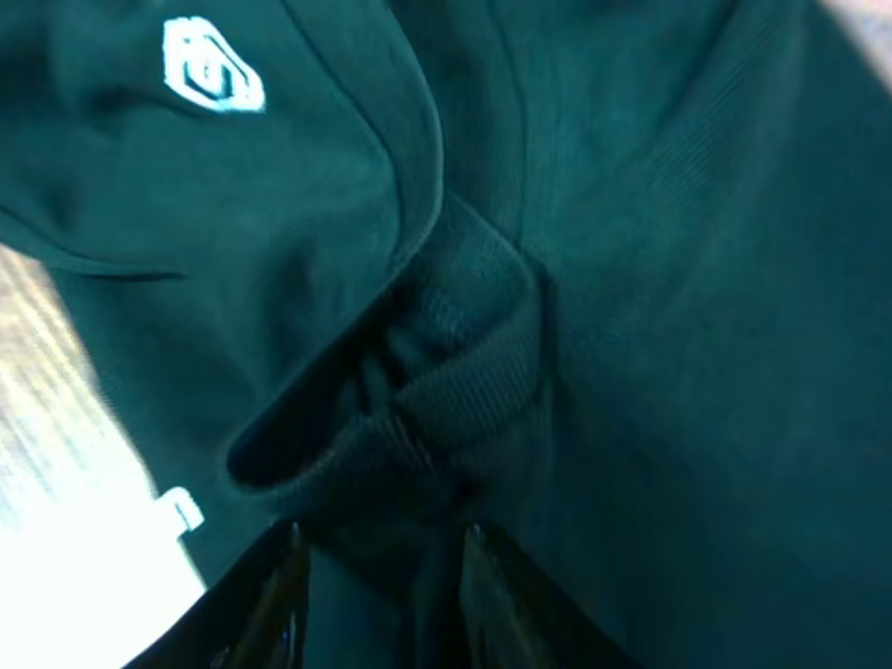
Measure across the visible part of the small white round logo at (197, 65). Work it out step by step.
Real size ~ 1.6 cm
Edges: (164, 65), (246, 65)
Size in the image = 246 - 164 = 82 px
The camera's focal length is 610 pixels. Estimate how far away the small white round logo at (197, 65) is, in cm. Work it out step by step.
Distance from the camera = focal length * real size / size in the image = 610 * 1.6 / 82 = 11.9 cm
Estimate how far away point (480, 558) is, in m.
0.072
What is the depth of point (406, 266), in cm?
12.1
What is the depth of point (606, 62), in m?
0.129
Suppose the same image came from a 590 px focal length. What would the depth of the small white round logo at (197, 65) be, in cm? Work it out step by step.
Distance from the camera = focal length * real size / size in the image = 590 * 1.6 / 82 = 11.5 cm
